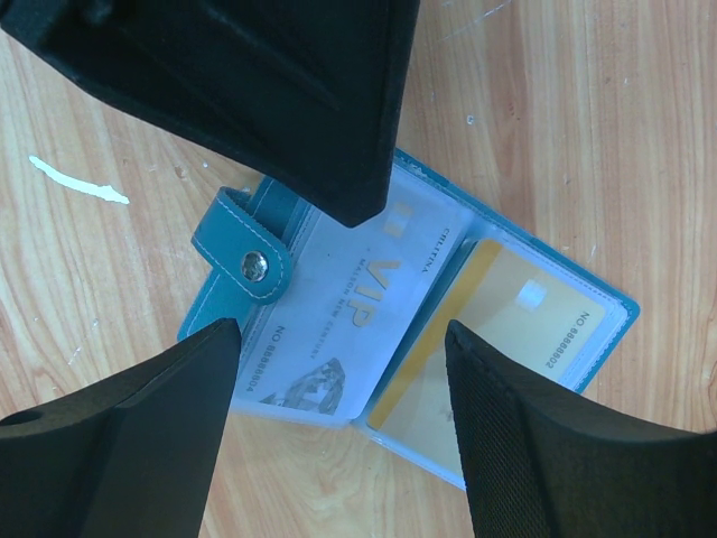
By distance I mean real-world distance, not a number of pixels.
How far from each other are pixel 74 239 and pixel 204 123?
4.29 inches

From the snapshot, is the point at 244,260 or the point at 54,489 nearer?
the point at 54,489

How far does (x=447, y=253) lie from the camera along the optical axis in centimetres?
17.4

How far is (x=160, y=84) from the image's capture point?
3.26 inches

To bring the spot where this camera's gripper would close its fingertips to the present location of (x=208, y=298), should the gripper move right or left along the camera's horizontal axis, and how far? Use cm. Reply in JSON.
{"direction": "left", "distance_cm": 4.5}

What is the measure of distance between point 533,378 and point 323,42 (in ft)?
0.248

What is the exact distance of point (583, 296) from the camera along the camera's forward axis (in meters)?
0.176

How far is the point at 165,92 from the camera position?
84 mm

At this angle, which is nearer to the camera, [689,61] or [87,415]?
[87,415]

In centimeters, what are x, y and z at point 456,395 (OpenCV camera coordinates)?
(2.6, 3.3, 12.8)

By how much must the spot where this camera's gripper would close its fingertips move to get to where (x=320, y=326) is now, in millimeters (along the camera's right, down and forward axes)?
(-6, 1, 18)

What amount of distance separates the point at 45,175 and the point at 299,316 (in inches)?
3.94

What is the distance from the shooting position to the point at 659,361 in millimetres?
214

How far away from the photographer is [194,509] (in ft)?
0.363

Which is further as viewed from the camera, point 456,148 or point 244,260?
point 456,148

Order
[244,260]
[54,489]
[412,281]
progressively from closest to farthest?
[54,489] < [244,260] < [412,281]

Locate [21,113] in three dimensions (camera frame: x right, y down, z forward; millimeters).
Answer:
(-112, -52, 158)

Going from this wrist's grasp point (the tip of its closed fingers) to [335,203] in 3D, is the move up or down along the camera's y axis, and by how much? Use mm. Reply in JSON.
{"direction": "up", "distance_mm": 34}

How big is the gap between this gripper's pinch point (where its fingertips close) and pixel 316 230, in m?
0.033

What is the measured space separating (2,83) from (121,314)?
0.086 meters

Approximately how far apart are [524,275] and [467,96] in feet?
0.222

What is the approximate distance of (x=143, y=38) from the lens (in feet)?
0.257

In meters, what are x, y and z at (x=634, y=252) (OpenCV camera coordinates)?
(0.114, -0.007, 0.198)

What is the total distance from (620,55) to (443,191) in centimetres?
8.4

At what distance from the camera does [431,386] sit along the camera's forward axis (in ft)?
0.599

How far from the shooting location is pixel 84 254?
172mm

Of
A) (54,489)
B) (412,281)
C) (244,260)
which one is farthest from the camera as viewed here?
(412,281)
